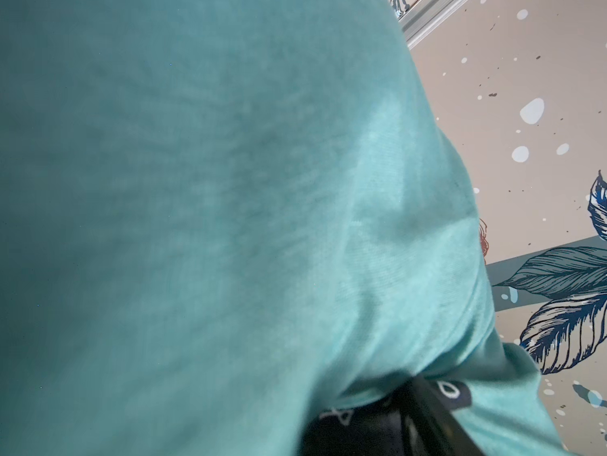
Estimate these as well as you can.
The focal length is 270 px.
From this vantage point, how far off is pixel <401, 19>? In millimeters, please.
Looks like 463mm.

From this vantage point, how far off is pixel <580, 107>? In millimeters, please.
Looks like 369mm.

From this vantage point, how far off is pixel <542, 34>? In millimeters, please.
Looks like 376mm.

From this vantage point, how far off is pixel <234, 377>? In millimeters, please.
Looks like 62mm.

